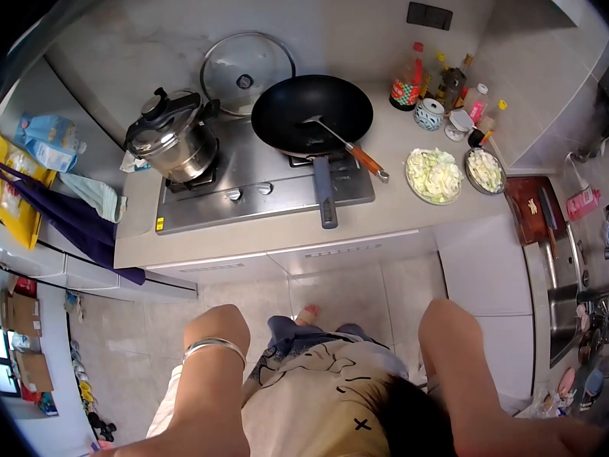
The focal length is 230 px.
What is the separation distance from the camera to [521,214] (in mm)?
578

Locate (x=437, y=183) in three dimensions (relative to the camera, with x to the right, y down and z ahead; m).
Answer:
(0.382, -0.131, 0.587)

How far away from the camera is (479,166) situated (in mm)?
592

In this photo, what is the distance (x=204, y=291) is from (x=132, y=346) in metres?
0.981

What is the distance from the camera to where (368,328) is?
142.4 cm

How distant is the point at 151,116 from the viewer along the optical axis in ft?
1.548

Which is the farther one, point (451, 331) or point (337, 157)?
point (337, 157)

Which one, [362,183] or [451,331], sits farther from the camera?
[362,183]

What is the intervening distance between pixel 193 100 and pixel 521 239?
112.9 centimetres

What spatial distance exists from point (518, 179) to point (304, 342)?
977mm

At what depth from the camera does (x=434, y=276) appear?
1418 millimetres

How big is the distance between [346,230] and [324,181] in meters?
0.220

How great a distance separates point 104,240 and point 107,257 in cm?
6.3

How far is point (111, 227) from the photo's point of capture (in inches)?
27.98

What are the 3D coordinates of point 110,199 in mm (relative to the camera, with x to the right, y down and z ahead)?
(-761, -115, 673)

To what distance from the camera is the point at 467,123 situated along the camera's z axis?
0.617 metres

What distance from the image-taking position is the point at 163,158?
543 mm

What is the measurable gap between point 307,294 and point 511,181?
1301mm

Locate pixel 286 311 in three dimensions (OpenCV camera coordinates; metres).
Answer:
(-0.119, 0.525, 1.417)

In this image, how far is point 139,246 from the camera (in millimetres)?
681
